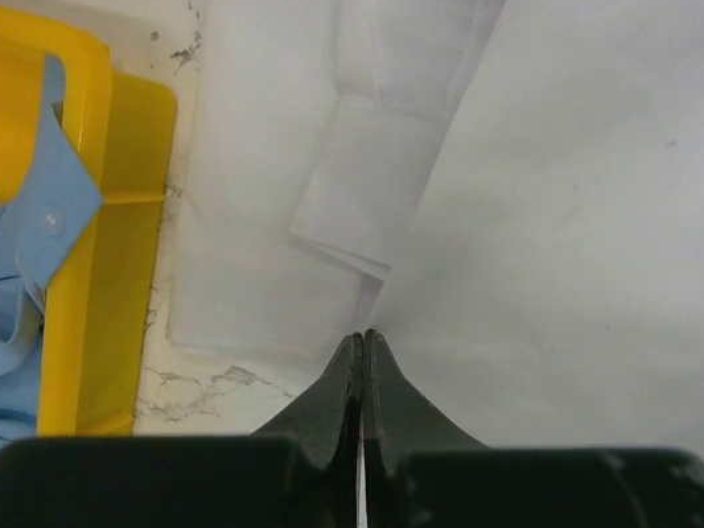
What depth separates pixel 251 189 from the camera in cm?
22.5

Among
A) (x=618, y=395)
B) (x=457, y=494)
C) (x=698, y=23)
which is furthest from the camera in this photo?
(x=618, y=395)

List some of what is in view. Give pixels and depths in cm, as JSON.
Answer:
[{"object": "cloth", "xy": [573, 160], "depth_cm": 17.4}]

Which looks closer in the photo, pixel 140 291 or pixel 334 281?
pixel 334 281

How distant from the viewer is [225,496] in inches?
1.22

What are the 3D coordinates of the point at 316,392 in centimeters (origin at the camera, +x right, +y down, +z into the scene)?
(-0.7, 2.4, 9.7)

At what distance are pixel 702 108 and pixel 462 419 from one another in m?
0.135

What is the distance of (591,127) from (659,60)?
1.07 inches

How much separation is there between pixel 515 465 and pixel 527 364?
16.9 centimetres

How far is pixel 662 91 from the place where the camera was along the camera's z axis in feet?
0.530

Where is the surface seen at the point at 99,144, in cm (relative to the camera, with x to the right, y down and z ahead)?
(-9.6, -4.5, 20.0)

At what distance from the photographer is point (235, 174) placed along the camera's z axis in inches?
9.00

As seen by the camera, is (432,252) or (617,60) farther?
(432,252)

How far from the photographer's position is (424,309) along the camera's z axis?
19.8 cm

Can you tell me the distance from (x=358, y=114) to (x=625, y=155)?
97mm

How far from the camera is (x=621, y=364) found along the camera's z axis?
7.02 inches

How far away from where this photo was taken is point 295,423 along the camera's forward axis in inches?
3.27

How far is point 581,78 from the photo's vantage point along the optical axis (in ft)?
0.547
